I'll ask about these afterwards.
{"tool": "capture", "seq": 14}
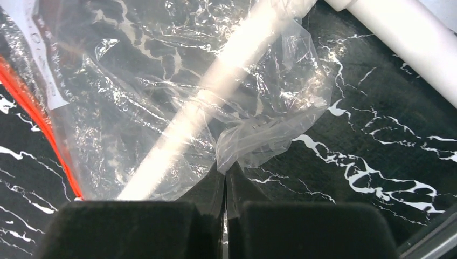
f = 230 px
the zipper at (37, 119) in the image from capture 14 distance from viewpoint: 22.7 centimeters
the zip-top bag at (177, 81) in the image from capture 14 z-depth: 19.1 centimeters
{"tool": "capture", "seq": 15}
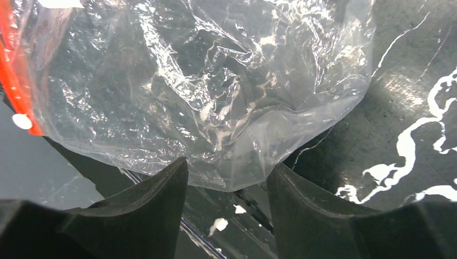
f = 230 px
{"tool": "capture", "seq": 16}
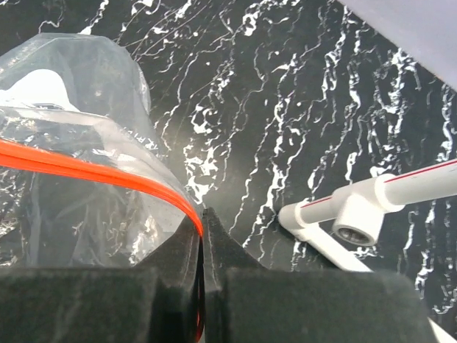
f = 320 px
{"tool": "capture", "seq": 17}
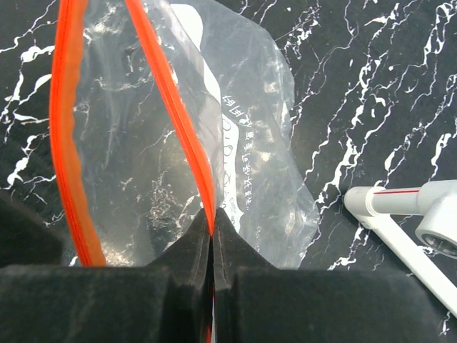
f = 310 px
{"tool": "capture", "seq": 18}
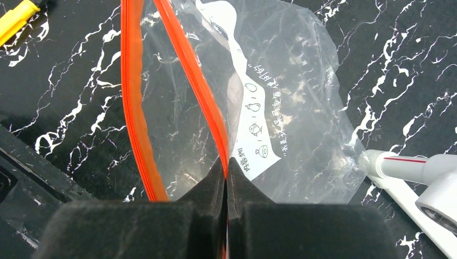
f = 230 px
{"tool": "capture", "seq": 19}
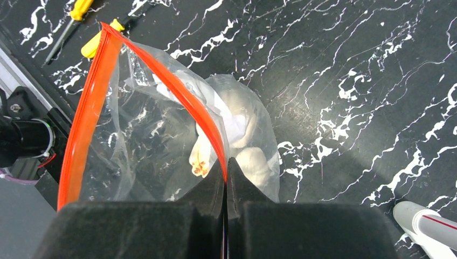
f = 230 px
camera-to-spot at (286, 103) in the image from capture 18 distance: 31.7 centimeters
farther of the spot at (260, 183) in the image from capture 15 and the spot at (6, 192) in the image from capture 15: The spot at (6, 192) in the image from capture 15
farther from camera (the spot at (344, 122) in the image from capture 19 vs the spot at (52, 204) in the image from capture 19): The spot at (52, 204) in the image from capture 19
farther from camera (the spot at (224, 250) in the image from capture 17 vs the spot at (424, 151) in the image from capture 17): The spot at (424, 151) in the image from capture 17
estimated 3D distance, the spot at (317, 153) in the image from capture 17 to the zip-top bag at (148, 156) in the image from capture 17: 19.8 centimeters
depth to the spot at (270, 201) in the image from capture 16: 44.3 centimeters
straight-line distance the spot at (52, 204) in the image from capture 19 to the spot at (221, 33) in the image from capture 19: 41.2 centimeters
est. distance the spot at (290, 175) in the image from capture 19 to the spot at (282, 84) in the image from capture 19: 13.0 centimeters
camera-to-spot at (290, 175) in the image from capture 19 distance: 33.5 centimeters
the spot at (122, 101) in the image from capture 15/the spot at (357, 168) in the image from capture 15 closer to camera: The spot at (357, 168) in the image from capture 15
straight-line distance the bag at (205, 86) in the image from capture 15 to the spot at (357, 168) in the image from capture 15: 15.0 centimeters
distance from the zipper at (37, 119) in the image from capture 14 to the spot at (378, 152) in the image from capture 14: 31.5 centimeters
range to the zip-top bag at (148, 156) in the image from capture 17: 32.1 centimeters
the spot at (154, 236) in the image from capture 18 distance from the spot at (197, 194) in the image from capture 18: 5.7 centimeters
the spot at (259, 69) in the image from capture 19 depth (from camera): 33.9 centimeters
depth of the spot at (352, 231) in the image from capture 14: 3.2 centimeters
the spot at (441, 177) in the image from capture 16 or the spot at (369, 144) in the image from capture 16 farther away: The spot at (369, 144) in the image from capture 16
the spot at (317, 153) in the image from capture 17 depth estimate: 37.7 centimeters
